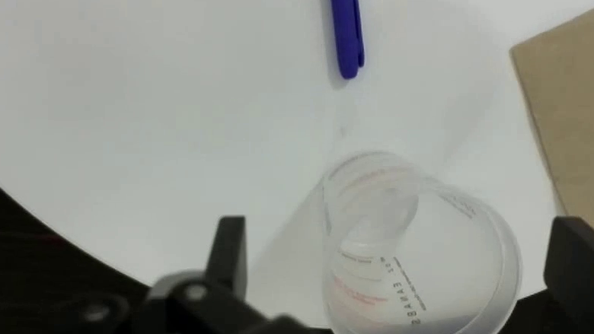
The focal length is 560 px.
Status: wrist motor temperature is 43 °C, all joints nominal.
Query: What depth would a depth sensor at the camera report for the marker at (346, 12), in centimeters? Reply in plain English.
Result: The scene depth at the marker at (346, 12) is 31.4 cm.
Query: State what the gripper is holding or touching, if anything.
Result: The gripper is open and doesn't appear to be holding anything.
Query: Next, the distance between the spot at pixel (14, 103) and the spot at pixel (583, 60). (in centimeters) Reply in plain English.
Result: The vector from the spot at pixel (14, 103) to the spot at pixel (583, 60) has a length of 34.0 cm.
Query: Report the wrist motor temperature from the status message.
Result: 43 °C
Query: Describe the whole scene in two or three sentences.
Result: A clear plastic container with printed lettering sits on a white surface, between the dark gripper fingers at the bottom of the view. The end of a blue pen or marker comes in from the top edge, and a flat brown piece that looks like cardboard is at the right. The area past the white surface at the lower left is dark.
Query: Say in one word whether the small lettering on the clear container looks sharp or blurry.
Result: Blurry
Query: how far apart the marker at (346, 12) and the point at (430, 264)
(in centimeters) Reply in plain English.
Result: Straight-line distance, the marker at (346, 12) to the point at (430, 264): 17.5 cm.
